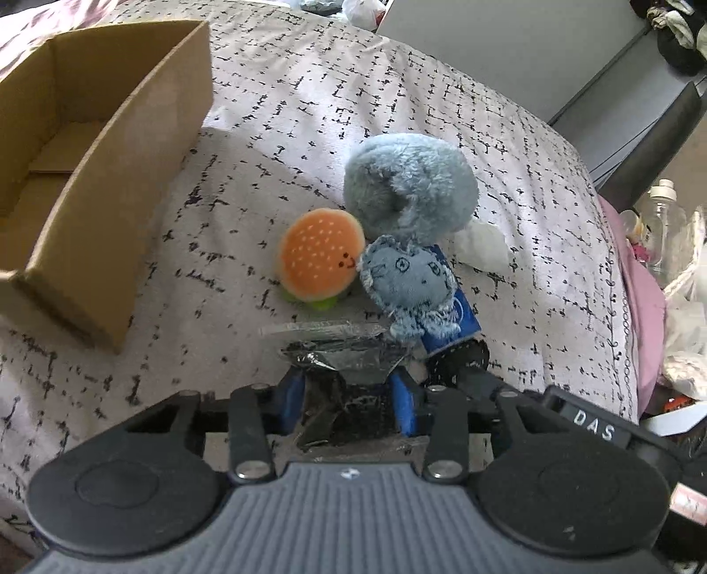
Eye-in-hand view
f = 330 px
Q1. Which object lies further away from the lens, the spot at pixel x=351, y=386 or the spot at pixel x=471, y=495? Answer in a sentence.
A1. Depth comparison of the spot at pixel x=351, y=386 and the spot at pixel x=471, y=495: the farther is the spot at pixel x=351, y=386.

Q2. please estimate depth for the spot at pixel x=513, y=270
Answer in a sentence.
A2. The camera sees the spot at pixel x=513, y=270 at a depth of 27.0 cm.

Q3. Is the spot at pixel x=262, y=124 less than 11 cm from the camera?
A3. nope

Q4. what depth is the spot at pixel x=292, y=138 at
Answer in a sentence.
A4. The spot at pixel x=292, y=138 lies at roughly 24.9 cm from the camera.

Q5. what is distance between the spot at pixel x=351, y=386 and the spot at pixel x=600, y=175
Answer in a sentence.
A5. The Euclidean distance from the spot at pixel x=351, y=386 to the spot at pixel x=600, y=175 measures 127.8 cm.

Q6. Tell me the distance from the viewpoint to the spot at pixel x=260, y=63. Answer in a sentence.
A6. In camera coordinates, the spot at pixel x=260, y=63 has a depth of 27.4 cm.

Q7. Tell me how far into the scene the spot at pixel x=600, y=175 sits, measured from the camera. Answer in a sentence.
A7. Seen from the camera, the spot at pixel x=600, y=175 lies at a depth of 88.0 cm.

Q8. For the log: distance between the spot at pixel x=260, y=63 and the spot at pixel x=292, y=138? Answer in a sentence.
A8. A straight line from the spot at pixel x=260, y=63 to the spot at pixel x=292, y=138 would be 12.5 cm long.

